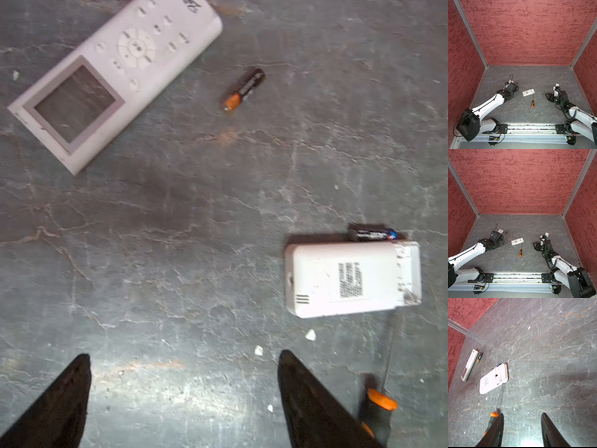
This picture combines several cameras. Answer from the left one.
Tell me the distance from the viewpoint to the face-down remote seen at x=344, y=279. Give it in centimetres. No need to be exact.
22
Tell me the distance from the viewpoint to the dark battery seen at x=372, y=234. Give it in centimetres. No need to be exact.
24
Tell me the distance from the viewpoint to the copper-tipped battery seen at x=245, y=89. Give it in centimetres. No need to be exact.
20
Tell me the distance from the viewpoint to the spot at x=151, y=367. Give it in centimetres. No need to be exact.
18
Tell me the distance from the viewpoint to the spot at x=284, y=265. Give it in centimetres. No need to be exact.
22
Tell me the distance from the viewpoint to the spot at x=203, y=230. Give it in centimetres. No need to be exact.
20
